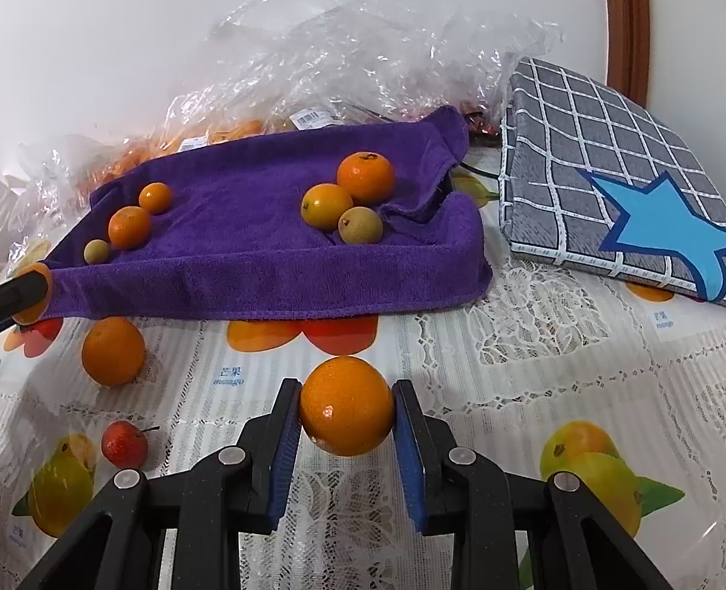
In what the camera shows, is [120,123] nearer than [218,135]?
No

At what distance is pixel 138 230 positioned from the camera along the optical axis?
0.249 meters

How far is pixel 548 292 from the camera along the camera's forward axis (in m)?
0.180

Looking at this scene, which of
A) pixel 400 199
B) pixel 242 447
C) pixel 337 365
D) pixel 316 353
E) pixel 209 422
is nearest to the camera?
pixel 242 447

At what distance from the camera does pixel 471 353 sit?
161 mm

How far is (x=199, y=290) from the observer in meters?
0.180

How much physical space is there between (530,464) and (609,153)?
0.289m

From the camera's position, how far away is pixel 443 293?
17.0 centimetres

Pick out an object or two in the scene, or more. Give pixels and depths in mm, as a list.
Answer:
- loose round orange [113, 352]: 153 mm
- blue star [625, 186]: 223 mm
- tiny dull yellow-green fruit [96, 252]: 238 mm
- larger mandarin [366, 178]: 239 mm

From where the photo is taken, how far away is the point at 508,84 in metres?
0.279

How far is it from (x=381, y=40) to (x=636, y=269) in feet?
1.121

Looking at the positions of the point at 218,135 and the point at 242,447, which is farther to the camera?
the point at 218,135

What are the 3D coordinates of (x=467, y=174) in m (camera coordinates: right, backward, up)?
(0.095, -0.295, 0.108)

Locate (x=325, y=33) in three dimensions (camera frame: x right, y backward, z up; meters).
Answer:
(-0.043, -0.355, 0.333)

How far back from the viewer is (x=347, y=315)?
179 mm

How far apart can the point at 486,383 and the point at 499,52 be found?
300 mm

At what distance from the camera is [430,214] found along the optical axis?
0.713 ft

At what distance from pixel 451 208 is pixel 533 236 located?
0.172ft
